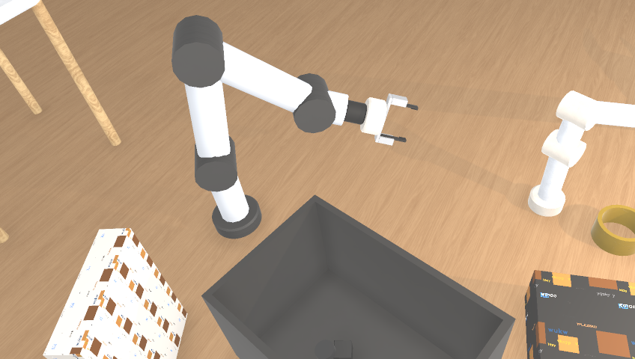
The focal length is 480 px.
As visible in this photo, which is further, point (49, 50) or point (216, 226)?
point (49, 50)

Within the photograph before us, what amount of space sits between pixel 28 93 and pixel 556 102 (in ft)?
5.100

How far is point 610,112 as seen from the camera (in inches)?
33.79

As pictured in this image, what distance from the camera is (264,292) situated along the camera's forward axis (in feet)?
2.820

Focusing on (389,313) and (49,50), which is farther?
(49,50)

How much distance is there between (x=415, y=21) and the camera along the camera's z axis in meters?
1.648

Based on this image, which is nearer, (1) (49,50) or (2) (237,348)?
(2) (237,348)

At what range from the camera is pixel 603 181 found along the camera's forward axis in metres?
1.076

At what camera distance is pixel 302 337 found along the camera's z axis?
90.9 centimetres

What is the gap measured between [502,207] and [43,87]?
4.993ft

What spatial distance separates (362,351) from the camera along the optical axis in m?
0.876

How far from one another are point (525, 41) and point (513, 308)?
92.9cm

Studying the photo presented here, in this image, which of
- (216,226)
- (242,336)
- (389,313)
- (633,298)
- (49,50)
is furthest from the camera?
(49,50)

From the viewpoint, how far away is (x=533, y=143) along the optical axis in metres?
1.182

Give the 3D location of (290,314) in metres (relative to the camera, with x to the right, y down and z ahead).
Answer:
(-0.054, 0.266, 0.946)

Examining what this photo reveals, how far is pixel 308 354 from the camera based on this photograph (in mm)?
886

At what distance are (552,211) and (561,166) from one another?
0.396ft

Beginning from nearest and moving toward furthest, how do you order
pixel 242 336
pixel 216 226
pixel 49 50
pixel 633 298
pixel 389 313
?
pixel 242 336 < pixel 633 298 < pixel 389 313 < pixel 216 226 < pixel 49 50

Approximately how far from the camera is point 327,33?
5.470 ft

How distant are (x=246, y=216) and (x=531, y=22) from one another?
113.6 cm

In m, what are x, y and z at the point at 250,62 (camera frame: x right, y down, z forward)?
(-0.118, -0.206, 0.848)

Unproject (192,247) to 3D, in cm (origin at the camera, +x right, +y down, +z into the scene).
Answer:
(-28.5, 15.6, 109.4)

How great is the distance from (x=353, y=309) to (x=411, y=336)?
0.120 metres
